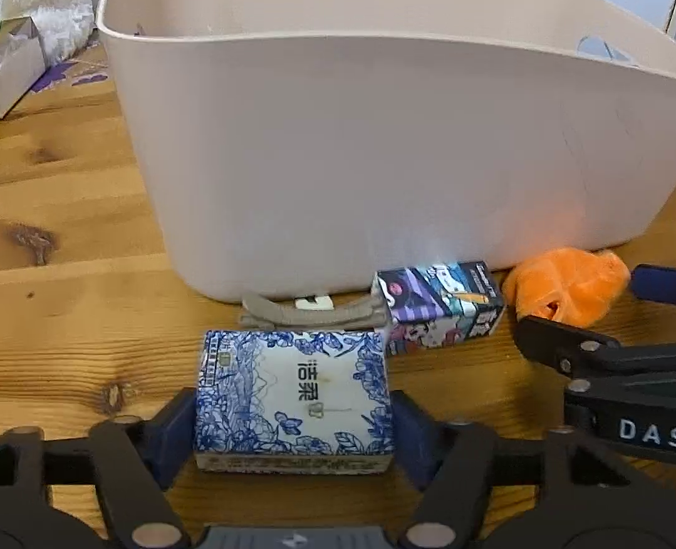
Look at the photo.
The image puts the surface at x=201, y=219 at a depth of six inches.
The real-world distance between the small cartoon carton seen at x=442, y=307 and the blue-and-white tissue pack seen at x=294, y=402 is approximately three inches.
The distance between the lens and the blue-and-white tissue pack seen at x=294, y=402 is five inches.
Looking through the camera, the hair clip seen at x=312, y=313 is about seven inches away.
From where the picture was taken, the small cartoon carton seen at x=442, y=307 is about seven inches away.
The surface at x=114, y=143 has a depth from the camera of eleven inches.
